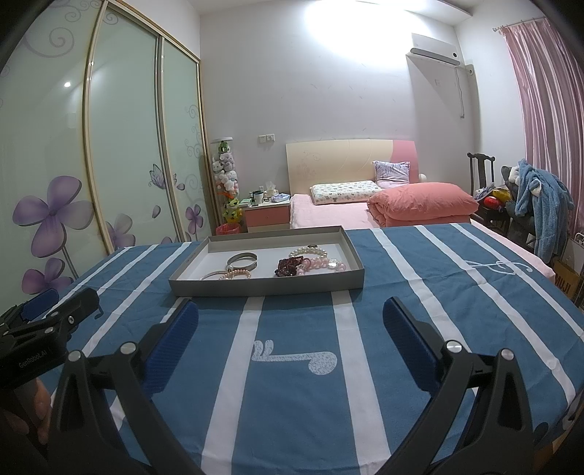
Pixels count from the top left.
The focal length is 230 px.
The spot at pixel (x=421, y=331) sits 0.07 m from the camera.
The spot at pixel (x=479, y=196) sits 1.68 m from the camera.
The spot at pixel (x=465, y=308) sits 0.23 m from the camera.
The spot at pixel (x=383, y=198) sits 1.32 m from the camera.
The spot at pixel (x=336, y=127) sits 2.13 m from the camera.
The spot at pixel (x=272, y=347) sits 0.24 m from the camera.
